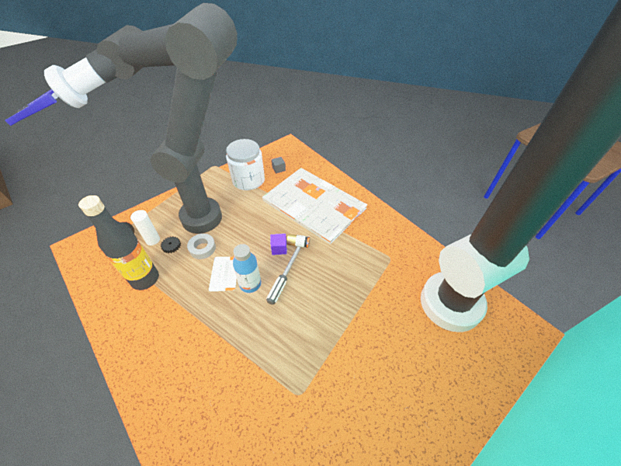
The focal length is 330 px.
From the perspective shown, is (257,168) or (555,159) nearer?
(555,159)

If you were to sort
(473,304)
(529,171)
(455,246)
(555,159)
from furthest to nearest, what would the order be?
1. (473,304)
2. (455,246)
3. (529,171)
4. (555,159)

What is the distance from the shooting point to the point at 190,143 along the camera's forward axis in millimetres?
607

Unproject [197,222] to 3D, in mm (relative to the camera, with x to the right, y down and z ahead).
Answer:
(-263, -24, 760)

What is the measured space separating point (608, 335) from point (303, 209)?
0.599 m

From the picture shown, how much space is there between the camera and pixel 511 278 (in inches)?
67.54

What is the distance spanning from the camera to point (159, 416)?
1.765ft

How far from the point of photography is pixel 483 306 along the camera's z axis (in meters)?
0.630

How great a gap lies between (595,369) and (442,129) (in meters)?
2.509

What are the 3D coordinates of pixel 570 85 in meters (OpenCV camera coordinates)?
(0.256, -0.145, 0.322)

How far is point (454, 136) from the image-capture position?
2528 millimetres

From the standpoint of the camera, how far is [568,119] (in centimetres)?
32.7

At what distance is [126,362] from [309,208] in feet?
1.638

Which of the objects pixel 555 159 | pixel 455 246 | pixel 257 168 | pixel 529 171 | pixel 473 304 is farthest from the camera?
pixel 257 168

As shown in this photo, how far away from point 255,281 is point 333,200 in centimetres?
30.5

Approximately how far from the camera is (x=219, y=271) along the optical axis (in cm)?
71.6

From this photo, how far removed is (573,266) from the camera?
5.799ft

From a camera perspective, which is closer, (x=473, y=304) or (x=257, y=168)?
(x=473, y=304)

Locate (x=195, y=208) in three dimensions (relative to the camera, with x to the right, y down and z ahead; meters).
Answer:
(-0.262, -0.056, 0.743)

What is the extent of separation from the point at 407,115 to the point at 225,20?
8.262 ft

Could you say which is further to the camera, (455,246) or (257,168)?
(257,168)

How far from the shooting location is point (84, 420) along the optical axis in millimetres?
1288

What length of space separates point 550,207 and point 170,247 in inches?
27.76
